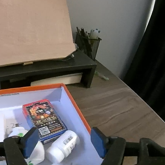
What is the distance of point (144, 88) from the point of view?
73.2 centimetres

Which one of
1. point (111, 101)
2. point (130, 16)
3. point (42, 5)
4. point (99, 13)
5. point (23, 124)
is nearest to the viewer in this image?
point (23, 124)

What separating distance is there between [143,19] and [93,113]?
0.650 m

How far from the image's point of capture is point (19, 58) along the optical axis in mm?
272

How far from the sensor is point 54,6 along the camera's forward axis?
1.073ft

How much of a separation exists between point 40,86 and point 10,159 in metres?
0.226

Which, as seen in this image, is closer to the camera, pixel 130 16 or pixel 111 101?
pixel 111 101

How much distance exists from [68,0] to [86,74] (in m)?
0.278

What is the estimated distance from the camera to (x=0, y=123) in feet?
0.674

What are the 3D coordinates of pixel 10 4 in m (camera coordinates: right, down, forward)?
(-0.158, -0.187, 0.266)

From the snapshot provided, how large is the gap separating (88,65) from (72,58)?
1.73 inches

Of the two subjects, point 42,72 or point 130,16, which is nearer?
point 42,72

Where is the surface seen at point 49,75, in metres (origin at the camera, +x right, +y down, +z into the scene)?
(-0.078, -0.018, 0.332)

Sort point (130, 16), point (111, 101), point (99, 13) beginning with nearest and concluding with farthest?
point (111, 101)
point (99, 13)
point (130, 16)

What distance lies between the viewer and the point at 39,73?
287 millimetres

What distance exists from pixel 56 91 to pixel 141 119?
0.746 ft

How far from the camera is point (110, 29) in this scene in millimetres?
619

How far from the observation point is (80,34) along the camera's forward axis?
1.575ft

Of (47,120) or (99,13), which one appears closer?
(47,120)

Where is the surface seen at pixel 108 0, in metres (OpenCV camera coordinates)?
(0.116, -0.344, 0.520)

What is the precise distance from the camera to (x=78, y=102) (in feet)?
1.119

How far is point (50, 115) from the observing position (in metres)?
0.259

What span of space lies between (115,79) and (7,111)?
34.9 cm
